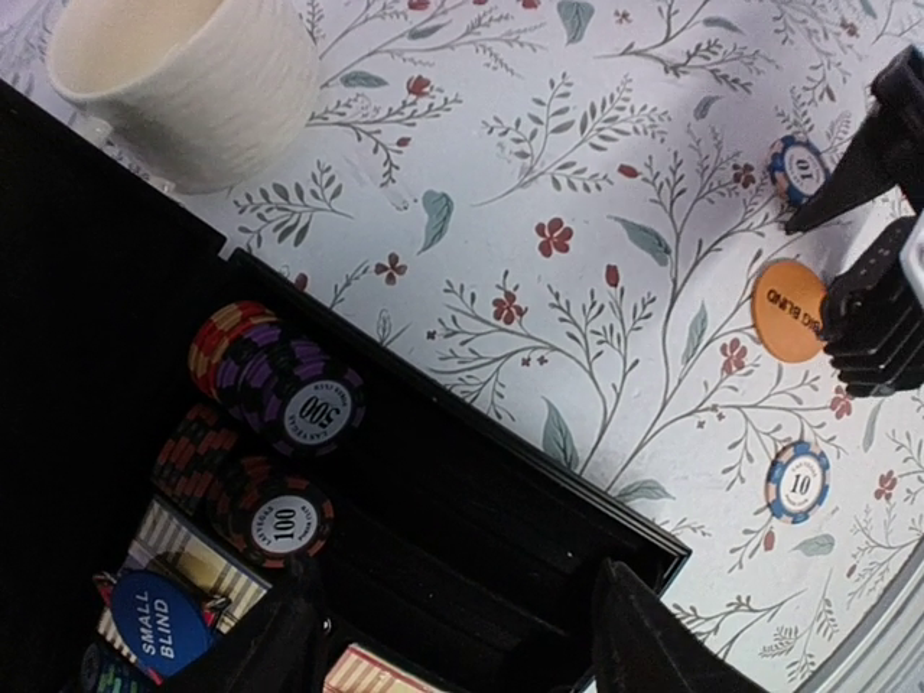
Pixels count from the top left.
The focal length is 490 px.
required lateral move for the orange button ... right
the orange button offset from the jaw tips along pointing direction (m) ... 0.12
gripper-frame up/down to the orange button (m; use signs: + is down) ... -0.02
